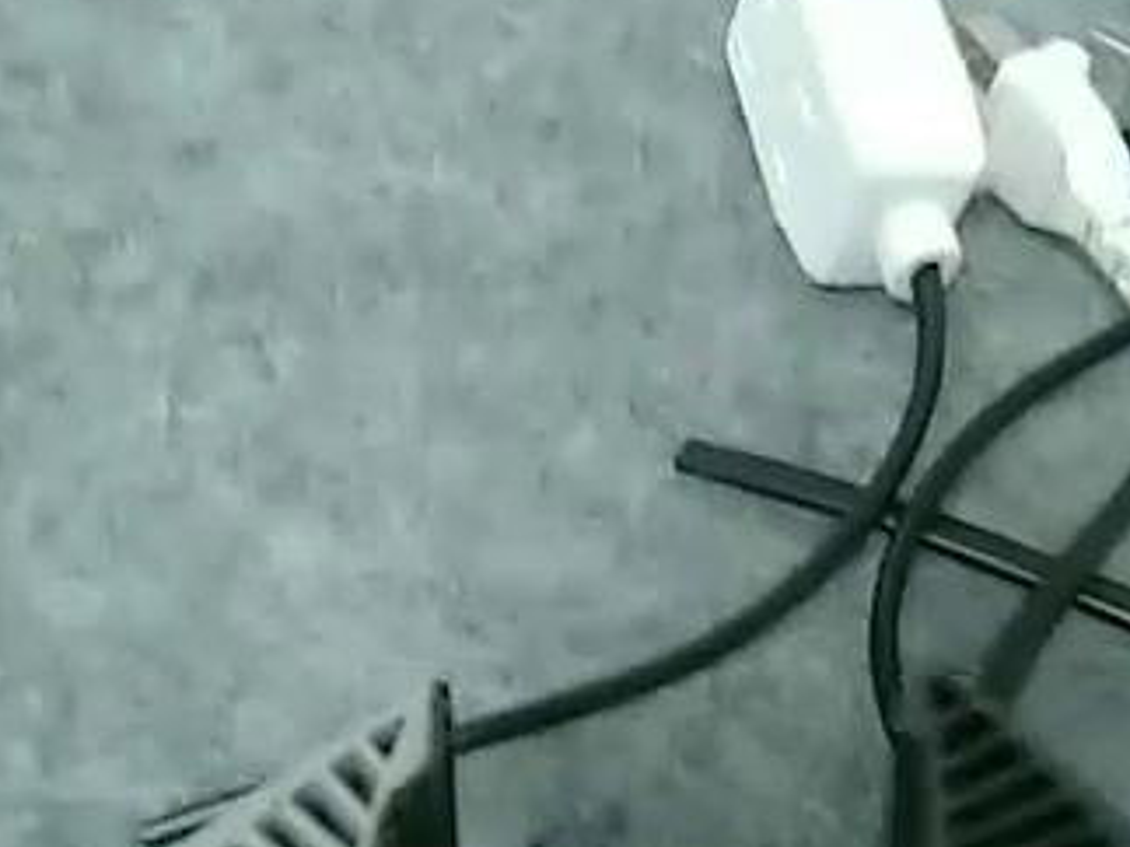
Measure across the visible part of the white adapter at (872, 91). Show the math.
Real size: about 2.5 cm
Edges: (750, 133), (962, 62)
Apparent size = sqrt((962 - 750)^2 + (133 - 62)^2) = 224 px
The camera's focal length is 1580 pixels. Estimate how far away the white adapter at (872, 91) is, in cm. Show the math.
Distance from the camera = focal length * real size / apparent size = 1580 * 2.5 / 224 = 17.6 cm
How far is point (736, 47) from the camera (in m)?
0.188
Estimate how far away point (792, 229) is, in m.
0.182
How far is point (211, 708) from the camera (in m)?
0.158
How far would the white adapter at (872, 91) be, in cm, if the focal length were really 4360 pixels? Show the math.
Distance from the camera = focal length * real size / apparent size = 4360 * 2.5 / 224 = 48.7 cm
